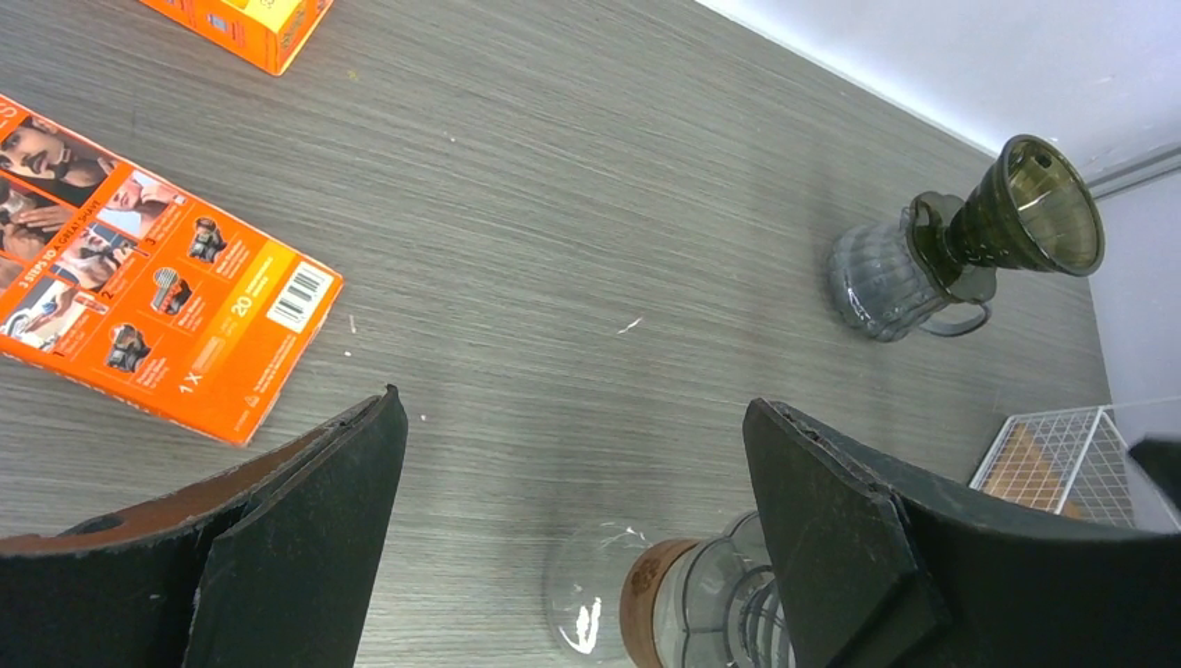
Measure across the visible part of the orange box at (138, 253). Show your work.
True size ≈ 10.3 cm
Edges: (74, 379), (174, 185)
Size in the image = √((174 - 74)² + (379 - 185)²) = 218 px
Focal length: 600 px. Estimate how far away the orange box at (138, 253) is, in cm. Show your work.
Depth = focal length × true size / size in the image = 600 × 10.3 / 218 = 28.3 cm
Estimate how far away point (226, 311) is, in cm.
29.7
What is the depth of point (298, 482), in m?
0.093
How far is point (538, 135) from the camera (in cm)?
43.7
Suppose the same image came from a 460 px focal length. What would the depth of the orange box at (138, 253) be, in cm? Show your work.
Depth = focal length × true size / size in the image = 460 × 10.3 / 218 = 21.7 cm
